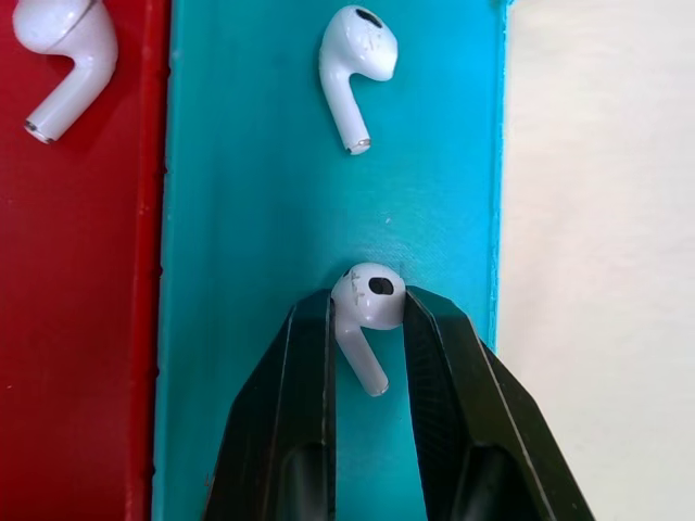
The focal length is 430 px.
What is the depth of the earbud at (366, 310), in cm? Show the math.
Real size ≈ 2.7 cm
Endpoints: (359, 380), (371, 263)
Size in pixels = √((371 - 359)² + (380 - 263)²) = 118 px
Depth = focal length · real size / size in pixels = 430 · 2.7 / 118 = 9.8 cm
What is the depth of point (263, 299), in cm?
10.3
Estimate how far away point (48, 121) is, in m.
0.089
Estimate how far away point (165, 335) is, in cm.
9.2
